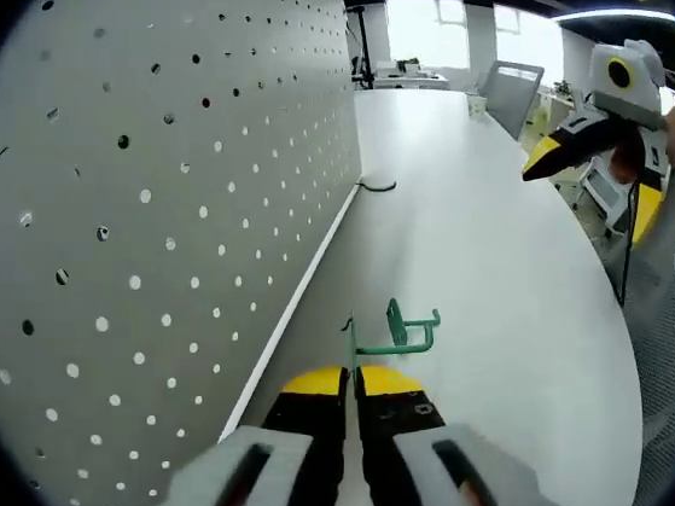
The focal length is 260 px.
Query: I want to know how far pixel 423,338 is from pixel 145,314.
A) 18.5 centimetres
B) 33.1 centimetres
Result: A
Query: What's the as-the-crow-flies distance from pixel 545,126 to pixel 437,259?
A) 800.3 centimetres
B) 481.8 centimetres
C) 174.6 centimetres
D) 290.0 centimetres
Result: B
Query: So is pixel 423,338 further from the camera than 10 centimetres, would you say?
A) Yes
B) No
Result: A
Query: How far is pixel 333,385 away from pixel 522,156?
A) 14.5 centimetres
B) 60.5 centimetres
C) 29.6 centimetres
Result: B
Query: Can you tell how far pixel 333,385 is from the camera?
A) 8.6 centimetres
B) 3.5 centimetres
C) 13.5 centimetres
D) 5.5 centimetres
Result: A
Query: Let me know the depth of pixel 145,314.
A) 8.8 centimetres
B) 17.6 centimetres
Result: A
